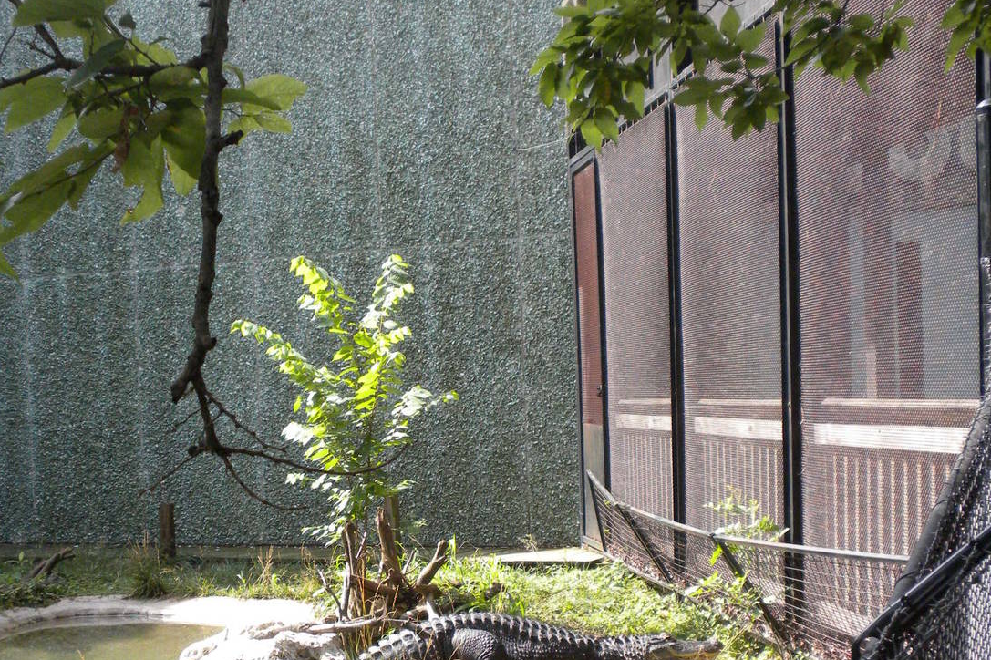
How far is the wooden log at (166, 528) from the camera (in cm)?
1060.0
